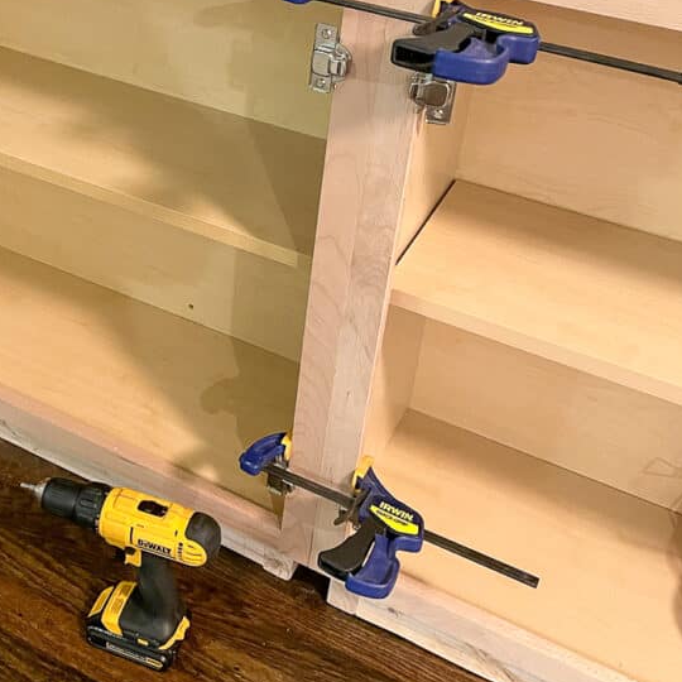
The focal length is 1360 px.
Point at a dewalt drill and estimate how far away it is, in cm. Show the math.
Position in the image: (144, 547)
Edges: (105, 485), (172, 661)
Apparent size = √((172 - 105)² + (661 - 485)²) = 188 px
True size ≈ 17.9 cm
Distance from the camera = focal length · true size / apparent size = 1360 · 17.9 / 188 = 129.5 cm
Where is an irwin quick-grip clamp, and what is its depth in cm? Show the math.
Position in the image: (370, 523)
Edges: (241, 455), (536, 587)
Apparent size = √((536 - 241)² + (587 - 455)²) = 323 px
True size ≈ 29.3 cm
Distance from the camera = focal length · true size / apparent size = 1360 · 29.3 / 323 = 123.4 cm
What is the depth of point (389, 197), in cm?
112.4
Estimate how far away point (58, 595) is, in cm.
138.0
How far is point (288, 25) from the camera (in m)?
1.345
